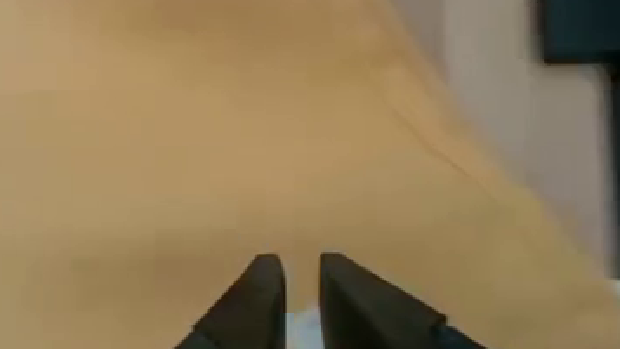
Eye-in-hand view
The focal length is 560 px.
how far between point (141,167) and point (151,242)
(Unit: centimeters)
Straight line: 2.6 centimeters.
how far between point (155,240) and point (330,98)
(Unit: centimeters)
Straight line: 7.4 centimeters.
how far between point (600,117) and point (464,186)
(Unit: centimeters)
Straight line: 4.6 centimeters.
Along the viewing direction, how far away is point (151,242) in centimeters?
The depth is 17.5 centimeters.
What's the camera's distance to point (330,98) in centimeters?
That's 18.9 centimeters.
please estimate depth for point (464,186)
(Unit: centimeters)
Point (464,186) sits about 17.6 centimeters away.
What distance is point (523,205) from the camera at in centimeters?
Looks like 17.3 centimeters.
